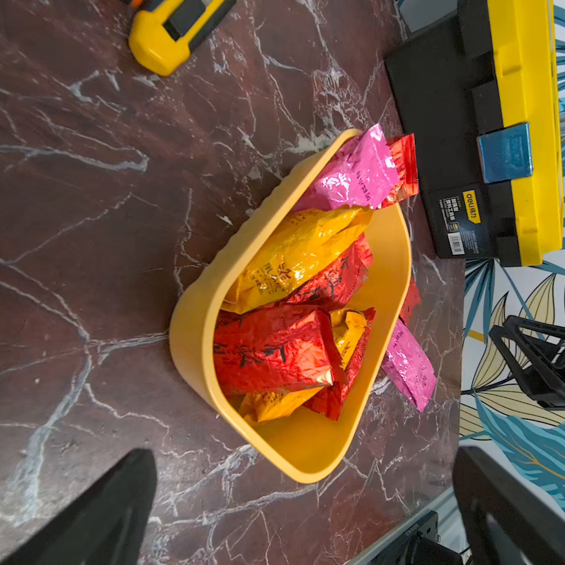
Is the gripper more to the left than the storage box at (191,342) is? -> No.
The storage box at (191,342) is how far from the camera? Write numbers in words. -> One hundred sixty-seven millimetres.
